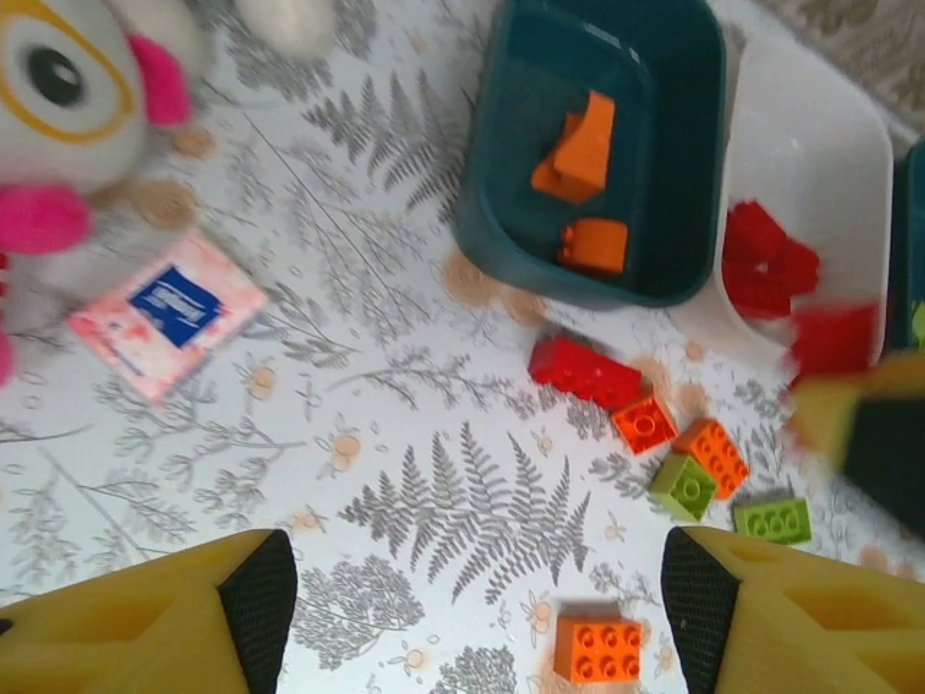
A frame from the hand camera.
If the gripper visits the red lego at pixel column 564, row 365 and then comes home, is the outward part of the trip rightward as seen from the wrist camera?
yes
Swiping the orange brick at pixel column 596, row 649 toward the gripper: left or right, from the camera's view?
left
